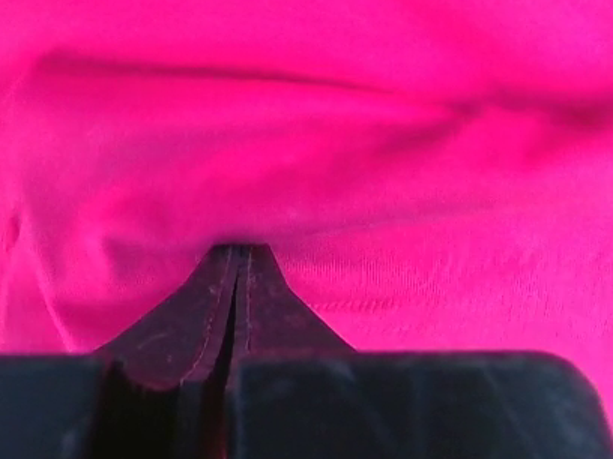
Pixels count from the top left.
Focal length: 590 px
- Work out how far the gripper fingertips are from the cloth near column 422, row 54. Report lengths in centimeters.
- 6.4 cm
